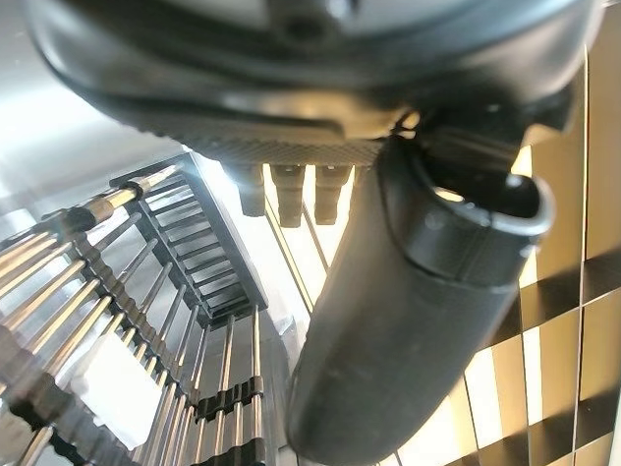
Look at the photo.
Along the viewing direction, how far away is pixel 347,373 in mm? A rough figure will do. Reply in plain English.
It's about 62 millimeters away.
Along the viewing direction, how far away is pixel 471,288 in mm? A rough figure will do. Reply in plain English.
It's about 49 millimeters away.
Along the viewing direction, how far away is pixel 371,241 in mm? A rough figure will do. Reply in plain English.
It's about 54 millimeters away.
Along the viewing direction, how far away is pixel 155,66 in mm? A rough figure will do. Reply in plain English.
It's about 52 millimeters away.
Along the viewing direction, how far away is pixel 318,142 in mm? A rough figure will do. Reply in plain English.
It's about 67 millimeters away.
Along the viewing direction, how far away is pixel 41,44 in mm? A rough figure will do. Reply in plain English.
It's about 51 millimeters away.
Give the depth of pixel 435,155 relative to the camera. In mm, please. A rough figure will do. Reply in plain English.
Looks like 55 millimeters.
